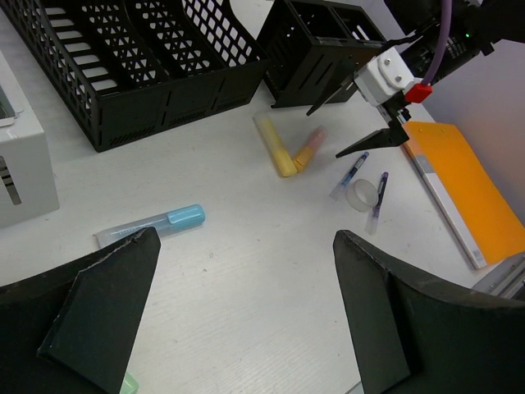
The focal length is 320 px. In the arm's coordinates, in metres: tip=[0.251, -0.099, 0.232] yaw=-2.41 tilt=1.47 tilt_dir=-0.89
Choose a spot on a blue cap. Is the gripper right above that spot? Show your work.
Blue cap: pixel (190, 217)
Where the gripper would land: (164, 327)
Error right in the picture ≈ 0.009 m
Error up in the picture ≈ 0.118 m
Picture right, in the arm's axes = (cos(yaw), sin(yaw)) = (cos(-2.41), sin(-2.41)) = (-0.744, -0.668)
Picture up, in the arm's axes = (-sin(yaw), cos(yaw)) = (0.668, -0.744)
Move = error right × picture right + error up × picture up = 0.009 × (-0.744, -0.668) + 0.118 × (0.668, -0.744) = (0.072, -0.094) m
New position = tip + move = (0.251, -0.099) + (0.072, -0.094) = (0.323, -0.193) m
Distance to move = √(0.072² + (-0.094)²) = 0.118 m
Lined up (within 0.02 m)? 0.118 ≥ 0.02, so no
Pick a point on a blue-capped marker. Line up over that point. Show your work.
Blue-capped marker: pixel (172, 222)
Where the gripper would land: (164, 327)
Error right in the picture ≈ -0.011 m (as if seen from straight overhead; perspective puts the point's pixel right of the landing spot)
Error up in the picture ≈ 0.106 m
Picture right, in the arm's axes = (cos(yaw), sin(yaw)) = (cos(-2.41), sin(-2.41)) = (-0.744, -0.668)
Picture up, in the arm's axes = (-sin(yaw), cos(yaw)) = (0.668, -0.744)
Move = error right × picture right + error up × picture up = -0.011 × (-0.744, -0.668) + 0.106 × (0.668, -0.744) = (0.079, -0.072) m
New position = tip + move = (0.251, -0.099) + (0.079, -0.072) = (0.330, -0.171) m
Distance to move = √(0.079² + (-0.072)²) = 0.107 m
Already lined up (within 0.02 m)? 0.107 ≥ 0.02, so no
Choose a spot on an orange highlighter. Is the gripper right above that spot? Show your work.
Orange highlighter: pixel (317, 135)
Where the gripper would land: (164, 327)
Error right in the picture ≈ 0.198 m
Error up in the picture ≈ 0.314 m
Picture right, in the arm's axes = (cos(yaw), sin(yaw)) = (cos(-2.41), sin(-2.41)) = (-0.744, -0.668)
Picture up, in the arm's axes = (-sin(yaw), cos(yaw)) = (0.668, -0.744)
Move = error right × picture right + error up × picture up = 0.198 × (-0.744, -0.668) + 0.314 × (0.668, -0.744) = (0.062, -0.366) m
New position = tip + move = (0.251, -0.099) + (0.062, -0.366) = (0.313, -0.465) m
Distance to move = √(0.062² + (-0.366)²) = 0.371 m
Lined up (within 0.02 m)? 0.371 ≥ 0.02, so no
